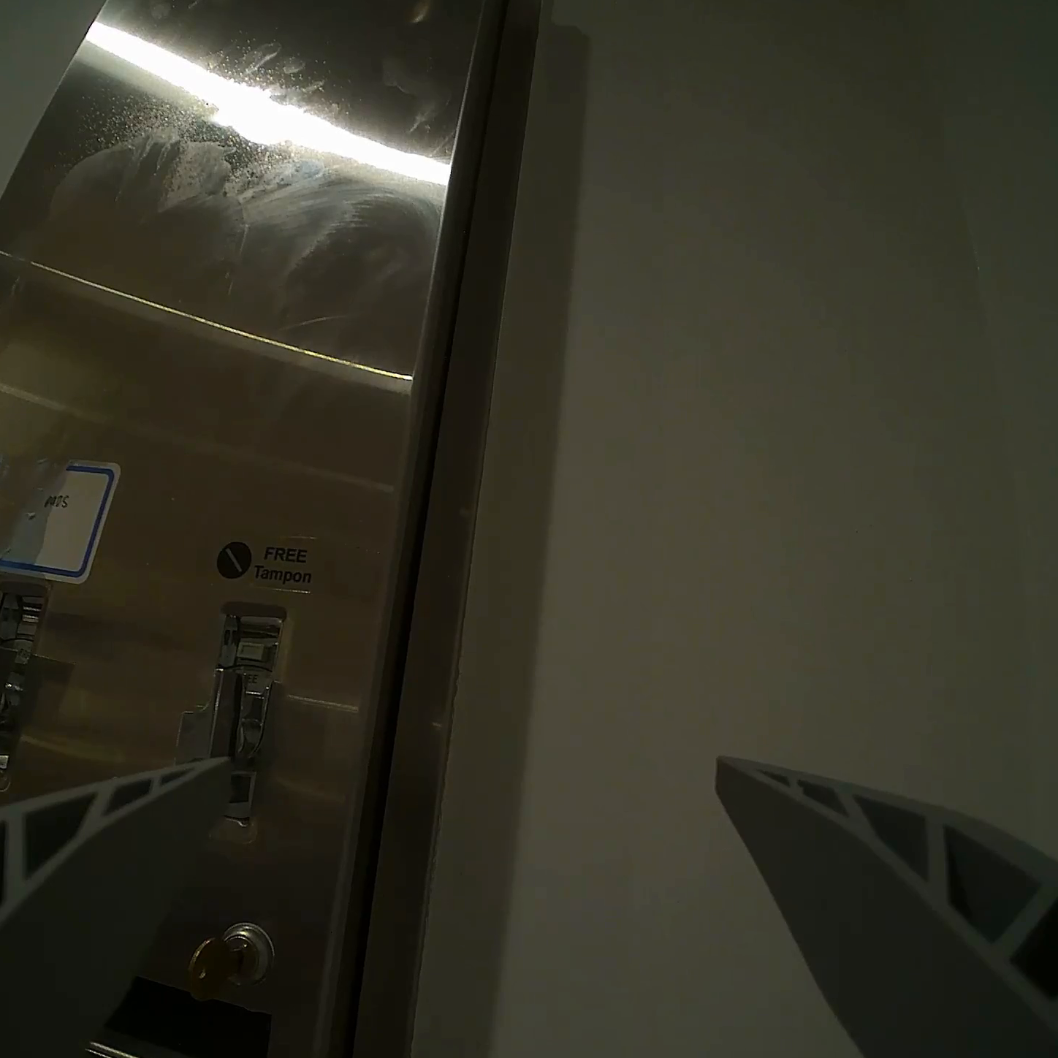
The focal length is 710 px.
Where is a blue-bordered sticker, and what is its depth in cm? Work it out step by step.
Position in the image: (55, 535)
Edges: (40, 576), (76, 461)
Apparent size = sqrt((76 - 40)^2 + (576 - 461)^2) = 121 px
Actual size: about 5.8 cm
Depth = focal length * actual size / apparent size = 710 * 5.8 / 121 = 34.0 cm
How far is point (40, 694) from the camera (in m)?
0.30
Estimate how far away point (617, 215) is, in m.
0.38
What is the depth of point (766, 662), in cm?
30.3
